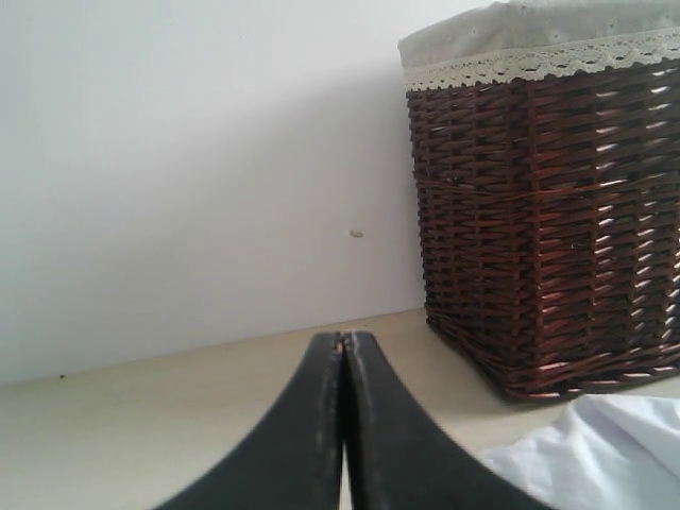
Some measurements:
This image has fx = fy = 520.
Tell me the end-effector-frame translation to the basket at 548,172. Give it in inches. 6.8in to the right, then 1.4in down, then 12.8in forward
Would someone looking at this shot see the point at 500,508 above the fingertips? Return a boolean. False
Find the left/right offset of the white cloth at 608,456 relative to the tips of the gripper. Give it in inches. 7.6in to the right
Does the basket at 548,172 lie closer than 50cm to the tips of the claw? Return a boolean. True
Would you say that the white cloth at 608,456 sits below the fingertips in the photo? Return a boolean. True
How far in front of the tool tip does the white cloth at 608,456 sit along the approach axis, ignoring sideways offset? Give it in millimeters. 199mm
